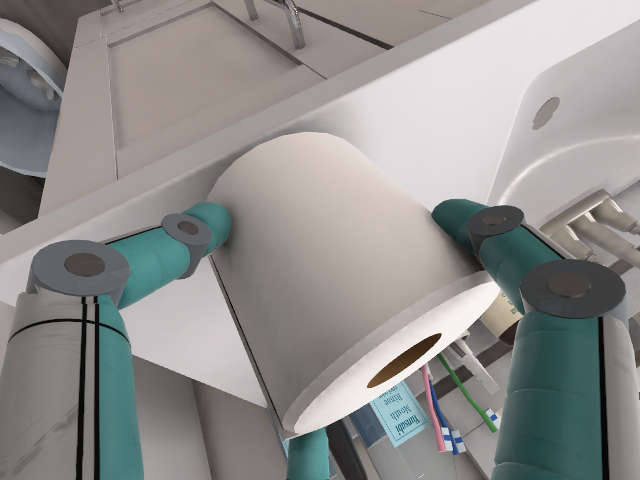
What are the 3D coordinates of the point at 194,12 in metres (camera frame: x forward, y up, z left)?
(0.484, 0.371, 0.205)

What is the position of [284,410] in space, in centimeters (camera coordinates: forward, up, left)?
(9.1, -5.2, 1.1)

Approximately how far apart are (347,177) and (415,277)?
0.164 feet

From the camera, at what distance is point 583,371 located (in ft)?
0.164

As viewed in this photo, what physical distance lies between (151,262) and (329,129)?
145 millimetres

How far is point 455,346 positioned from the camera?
43.3 cm

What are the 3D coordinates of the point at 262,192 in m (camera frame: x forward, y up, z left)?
(0.116, 0.019, 0.022)

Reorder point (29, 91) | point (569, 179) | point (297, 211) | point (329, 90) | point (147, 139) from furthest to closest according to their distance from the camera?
point (29, 91)
point (569, 179)
point (147, 139)
point (329, 90)
point (297, 211)

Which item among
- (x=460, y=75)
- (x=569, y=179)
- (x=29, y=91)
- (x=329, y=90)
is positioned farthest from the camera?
(x=29, y=91)

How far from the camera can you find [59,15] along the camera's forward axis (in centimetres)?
71.0

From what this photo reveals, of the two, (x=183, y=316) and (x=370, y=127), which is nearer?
(x=370, y=127)

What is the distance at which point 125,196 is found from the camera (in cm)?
16.6

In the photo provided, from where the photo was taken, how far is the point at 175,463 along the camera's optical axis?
16.86 inches

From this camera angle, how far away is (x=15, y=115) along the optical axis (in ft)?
2.371

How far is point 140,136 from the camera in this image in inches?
10.38

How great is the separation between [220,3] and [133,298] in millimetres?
554

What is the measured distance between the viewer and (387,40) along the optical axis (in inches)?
10.19

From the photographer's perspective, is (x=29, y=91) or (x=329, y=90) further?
(x=29, y=91)

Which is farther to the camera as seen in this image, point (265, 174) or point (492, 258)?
point (265, 174)

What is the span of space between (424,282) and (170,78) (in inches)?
14.62

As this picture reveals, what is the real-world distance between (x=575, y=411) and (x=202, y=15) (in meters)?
0.608

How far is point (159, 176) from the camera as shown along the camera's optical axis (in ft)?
0.561

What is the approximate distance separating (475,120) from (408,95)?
0.289 feet
